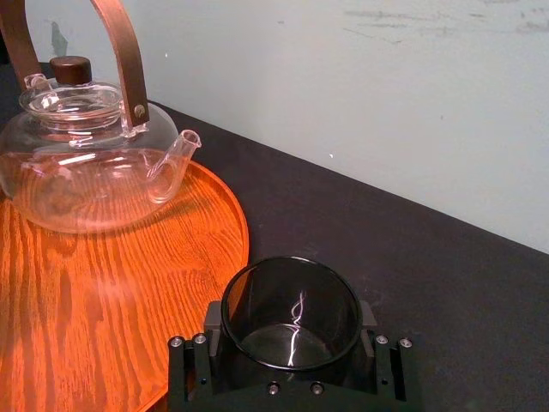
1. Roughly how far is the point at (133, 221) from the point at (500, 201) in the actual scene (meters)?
0.321 m
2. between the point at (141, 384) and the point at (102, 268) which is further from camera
The point at (102, 268)
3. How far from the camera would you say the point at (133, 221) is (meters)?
0.267 m
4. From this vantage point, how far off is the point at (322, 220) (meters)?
0.311 m
